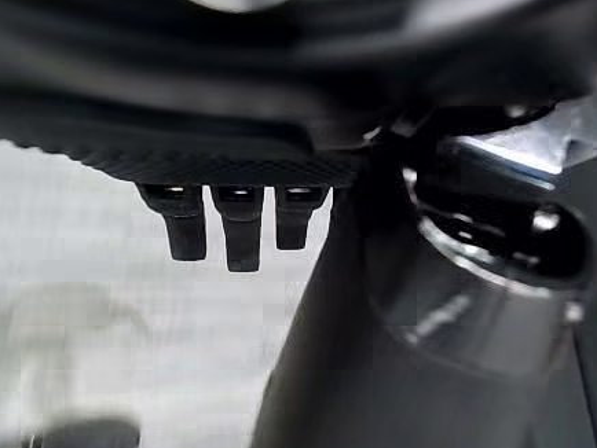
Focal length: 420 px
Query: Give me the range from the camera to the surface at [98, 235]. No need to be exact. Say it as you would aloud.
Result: Fifty-eight centimetres
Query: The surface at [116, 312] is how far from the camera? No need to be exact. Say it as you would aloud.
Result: Fifty-seven centimetres
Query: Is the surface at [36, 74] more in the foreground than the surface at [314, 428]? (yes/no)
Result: Yes
